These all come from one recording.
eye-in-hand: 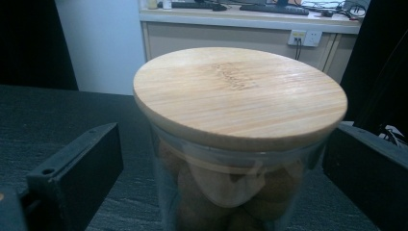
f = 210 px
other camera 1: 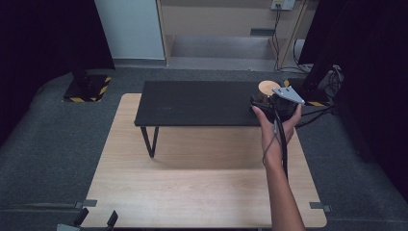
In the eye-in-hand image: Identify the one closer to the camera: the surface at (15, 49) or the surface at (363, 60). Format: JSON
{"result": "surface at (363, 60)"}
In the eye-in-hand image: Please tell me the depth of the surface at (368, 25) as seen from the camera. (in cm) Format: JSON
{"result_cm": 97.9}
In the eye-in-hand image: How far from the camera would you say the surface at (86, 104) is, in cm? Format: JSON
{"result_cm": 23.8}
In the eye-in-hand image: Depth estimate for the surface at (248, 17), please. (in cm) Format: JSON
{"result_cm": 127.8}
